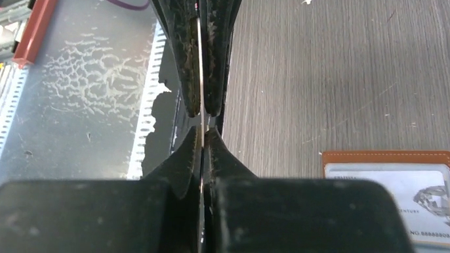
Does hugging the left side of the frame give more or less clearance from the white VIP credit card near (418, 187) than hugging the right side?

More

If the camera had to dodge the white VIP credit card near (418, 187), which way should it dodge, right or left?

Left

